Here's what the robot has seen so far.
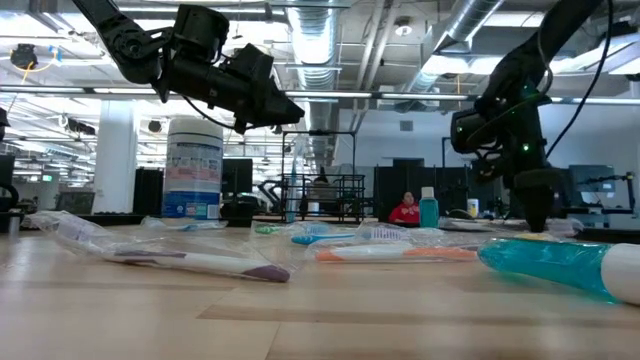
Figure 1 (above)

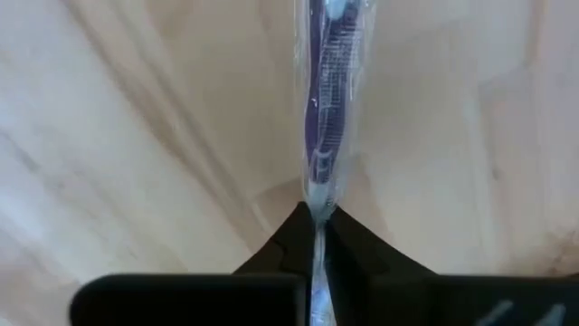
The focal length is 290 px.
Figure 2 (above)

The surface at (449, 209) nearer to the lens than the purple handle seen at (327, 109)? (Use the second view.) no
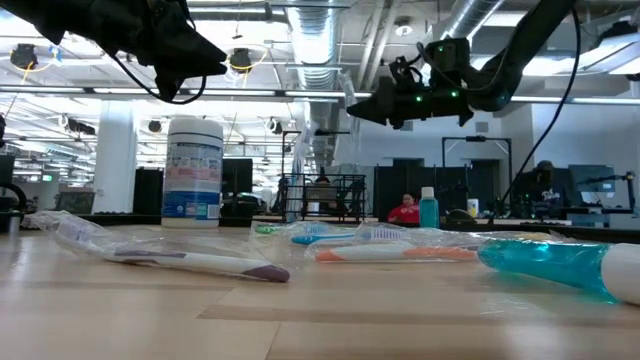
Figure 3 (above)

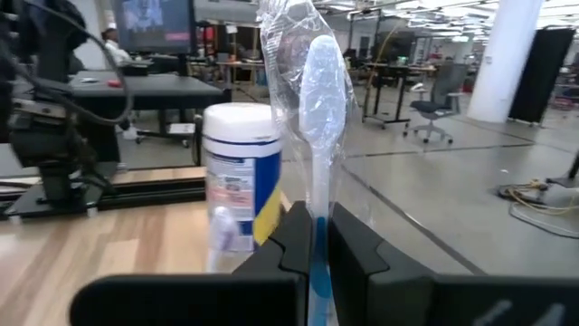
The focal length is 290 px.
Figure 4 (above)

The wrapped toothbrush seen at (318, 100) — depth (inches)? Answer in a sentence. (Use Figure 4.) The range from the camera to the wrapped toothbrush seen at (318, 100) is 3.8in.
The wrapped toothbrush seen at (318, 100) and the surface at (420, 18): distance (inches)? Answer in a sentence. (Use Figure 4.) Between the wrapped toothbrush seen at (318, 100) and the surface at (420, 18), the distance is 239.8in.
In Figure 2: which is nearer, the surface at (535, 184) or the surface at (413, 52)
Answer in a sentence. Between the surface at (535, 184) and the surface at (413, 52), the one closer to the camera is the surface at (413, 52).
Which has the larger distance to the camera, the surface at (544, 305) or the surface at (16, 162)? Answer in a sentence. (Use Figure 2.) When the surface at (544, 305) and the surface at (16, 162) are compared by camera distance, the farther is the surface at (16, 162).
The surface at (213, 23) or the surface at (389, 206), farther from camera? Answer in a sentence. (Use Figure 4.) Of the surface at (213, 23) and the surface at (389, 206), the more distant from the viewpoint is the surface at (213, 23).
